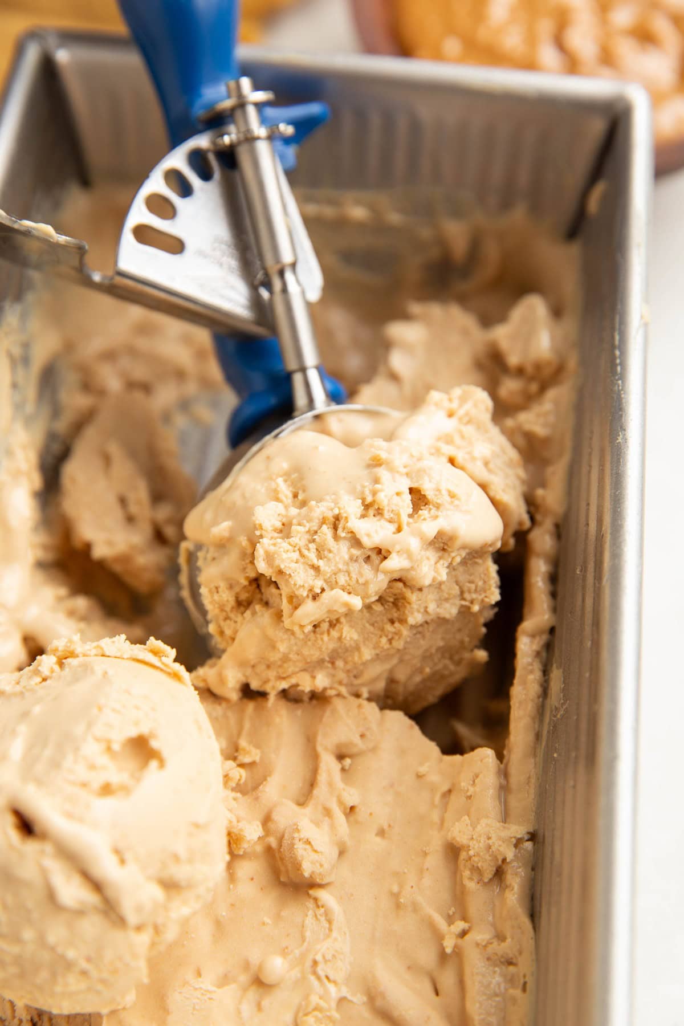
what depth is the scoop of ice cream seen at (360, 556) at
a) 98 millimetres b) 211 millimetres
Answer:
b
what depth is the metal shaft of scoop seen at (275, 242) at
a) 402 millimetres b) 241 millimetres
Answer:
b
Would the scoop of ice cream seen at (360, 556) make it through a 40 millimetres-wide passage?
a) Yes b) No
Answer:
b
